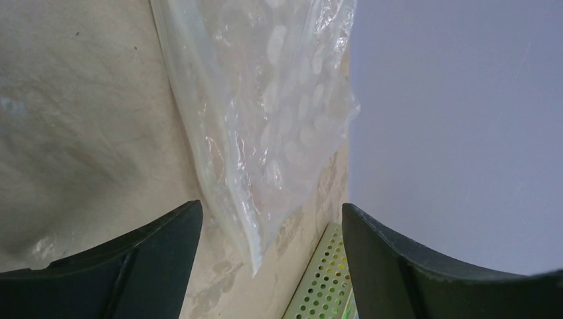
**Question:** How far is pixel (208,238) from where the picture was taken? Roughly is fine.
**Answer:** about 23 cm

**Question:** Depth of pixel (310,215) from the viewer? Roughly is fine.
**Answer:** about 45 cm

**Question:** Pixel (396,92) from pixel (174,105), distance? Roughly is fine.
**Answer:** about 42 cm

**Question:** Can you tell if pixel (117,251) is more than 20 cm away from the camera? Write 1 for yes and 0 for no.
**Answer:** 0

